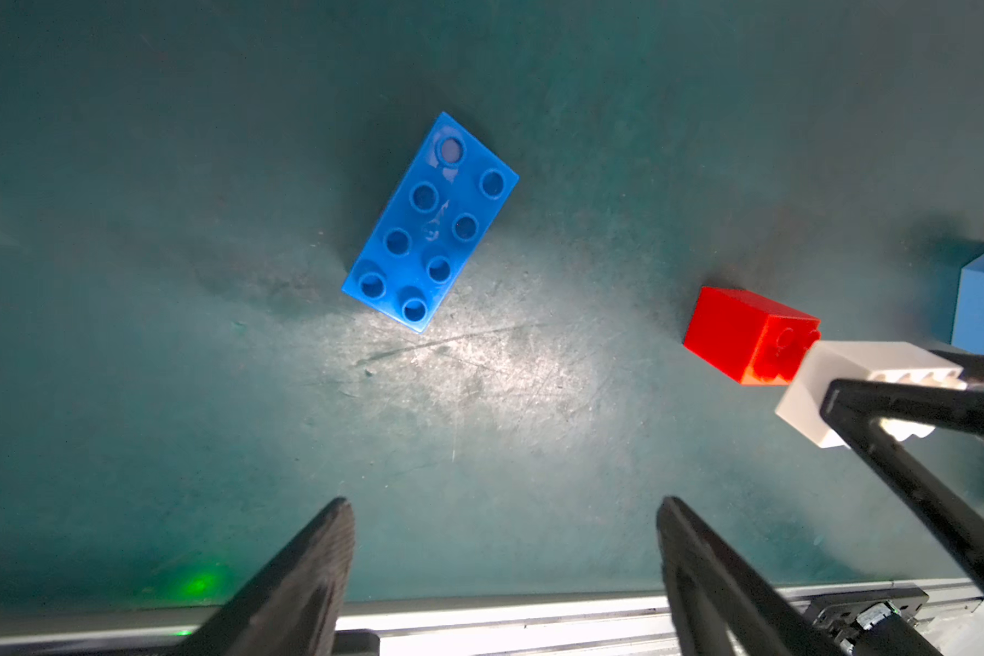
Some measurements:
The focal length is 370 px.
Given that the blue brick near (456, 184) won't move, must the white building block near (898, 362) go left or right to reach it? Left
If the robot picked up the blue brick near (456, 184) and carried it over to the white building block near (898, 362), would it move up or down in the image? Down
